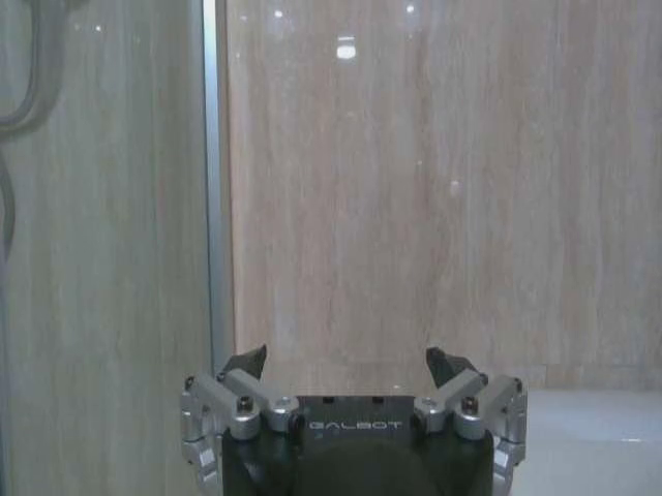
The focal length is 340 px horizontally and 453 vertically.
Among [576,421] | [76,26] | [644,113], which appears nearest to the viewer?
[576,421]

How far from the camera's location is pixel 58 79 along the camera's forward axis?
621 mm

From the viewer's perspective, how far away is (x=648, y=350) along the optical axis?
57.4 centimetres

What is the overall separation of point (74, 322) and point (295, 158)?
1.602 feet

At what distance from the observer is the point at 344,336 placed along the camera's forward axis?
61.8cm

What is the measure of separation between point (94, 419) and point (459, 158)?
2.549 ft

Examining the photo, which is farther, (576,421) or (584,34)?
(584,34)

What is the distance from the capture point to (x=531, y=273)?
58.4 centimetres

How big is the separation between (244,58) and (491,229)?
51.5 cm

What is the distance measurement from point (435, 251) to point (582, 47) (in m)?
0.354

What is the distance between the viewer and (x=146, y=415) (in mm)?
631

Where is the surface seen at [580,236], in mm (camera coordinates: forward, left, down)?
(574, -427, -25)

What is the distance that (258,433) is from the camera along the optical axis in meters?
0.119

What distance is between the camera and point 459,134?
583 millimetres

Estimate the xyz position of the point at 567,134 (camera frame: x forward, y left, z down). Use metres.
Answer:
(0.564, -0.398, -0.155)

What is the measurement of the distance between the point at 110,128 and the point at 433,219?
2.009 ft

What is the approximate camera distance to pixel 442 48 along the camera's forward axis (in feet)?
1.945

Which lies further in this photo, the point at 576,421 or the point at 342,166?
the point at 342,166

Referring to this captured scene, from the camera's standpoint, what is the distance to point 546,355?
1.934ft

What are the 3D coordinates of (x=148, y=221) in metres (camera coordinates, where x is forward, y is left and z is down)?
(0.621, 0.348, -0.047)

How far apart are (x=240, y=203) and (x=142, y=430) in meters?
0.375

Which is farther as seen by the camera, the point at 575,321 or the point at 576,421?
the point at 575,321

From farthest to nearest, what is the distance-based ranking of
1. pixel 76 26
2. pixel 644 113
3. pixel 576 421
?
pixel 76 26 > pixel 644 113 > pixel 576 421
